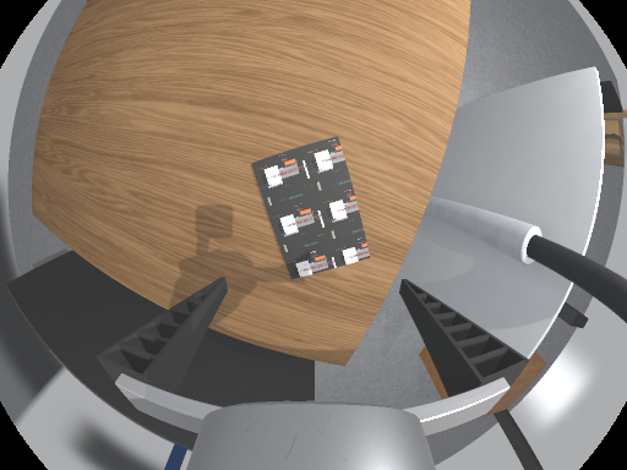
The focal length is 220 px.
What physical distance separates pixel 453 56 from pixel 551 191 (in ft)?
1.257

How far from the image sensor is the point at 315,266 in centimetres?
32.5

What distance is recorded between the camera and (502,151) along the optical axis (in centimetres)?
48.0

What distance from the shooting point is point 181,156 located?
11.52 inches

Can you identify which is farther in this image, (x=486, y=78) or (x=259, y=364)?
(x=486, y=78)

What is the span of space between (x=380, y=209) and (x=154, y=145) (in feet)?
1.270

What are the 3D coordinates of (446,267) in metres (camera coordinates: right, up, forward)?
(0.459, -0.112, 0.662)

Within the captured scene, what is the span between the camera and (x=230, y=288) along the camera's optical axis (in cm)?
35.3

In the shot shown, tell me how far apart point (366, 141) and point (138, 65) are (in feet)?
1.502

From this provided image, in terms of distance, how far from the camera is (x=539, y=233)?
305 millimetres

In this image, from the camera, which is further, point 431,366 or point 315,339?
point 431,366

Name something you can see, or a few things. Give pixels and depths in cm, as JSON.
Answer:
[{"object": "book", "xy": [312, 207], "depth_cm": 30.2}]

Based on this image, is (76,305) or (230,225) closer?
(230,225)

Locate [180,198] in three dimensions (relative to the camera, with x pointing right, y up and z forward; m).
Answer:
(-0.216, 0.059, 0.311)

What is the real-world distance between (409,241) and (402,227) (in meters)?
0.029

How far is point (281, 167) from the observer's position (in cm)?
28.7

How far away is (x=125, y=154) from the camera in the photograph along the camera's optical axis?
0.939 ft

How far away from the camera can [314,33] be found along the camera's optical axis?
24.1 centimetres
